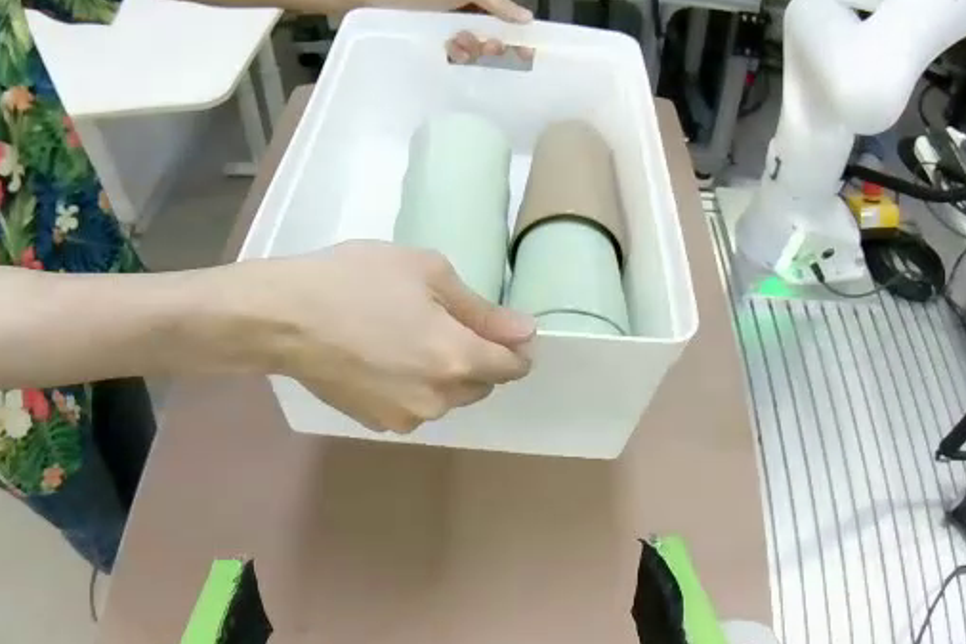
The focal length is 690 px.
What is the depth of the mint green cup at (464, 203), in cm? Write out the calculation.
Actual span ≈ 7.9 cm
Opposite edges: (403, 192), (506, 212)
Apparent span = √((506 - 403)² + (212 - 192)²) = 105 px
Depth = focal length · actual span / apparent span = 690 · 7.9 / 105 = 51.9 cm
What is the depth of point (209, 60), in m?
1.189
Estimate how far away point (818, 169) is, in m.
0.788
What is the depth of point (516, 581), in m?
0.567
